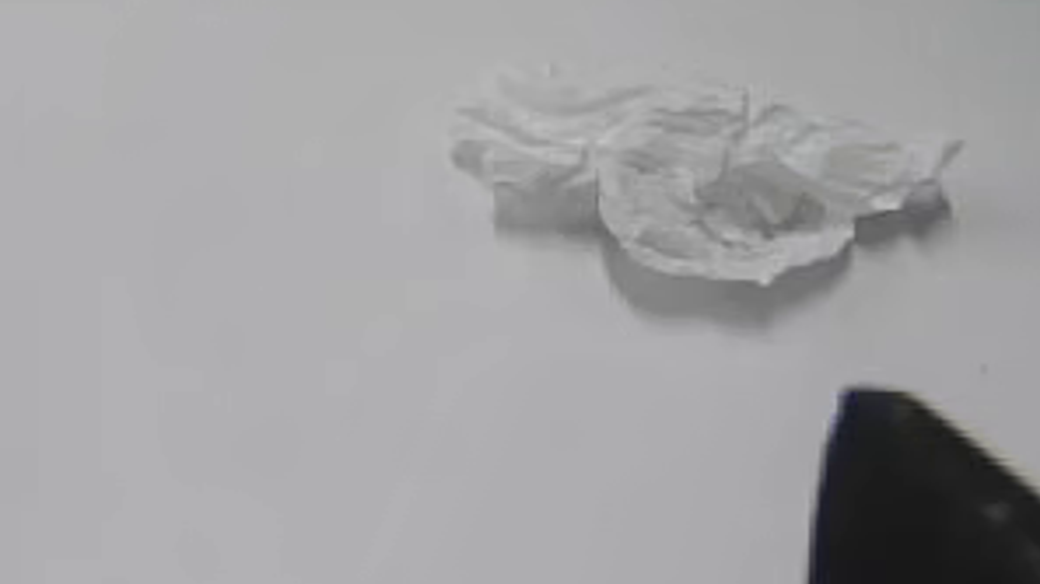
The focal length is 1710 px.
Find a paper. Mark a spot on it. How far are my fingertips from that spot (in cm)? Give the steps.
Where the fingertips would meet: at (367, 524), depth ≈ 12.0 cm
Paper: at (719, 183), depth ≈ 42.3 cm
Forward = object depth − fingertip depth = 42.3 − 12.0 = 30.3 cm
Right of the fingertips ≈ 9.2 cm
Down from the fingertips ≈ -0.2 cm
Straight-line distance = √(forward² + right² + down²) = √(30.3² + 9.2² + (-0.2)²) = 31.7 cm
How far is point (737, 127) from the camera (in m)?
0.427
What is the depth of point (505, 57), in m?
0.476
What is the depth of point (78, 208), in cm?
44.3
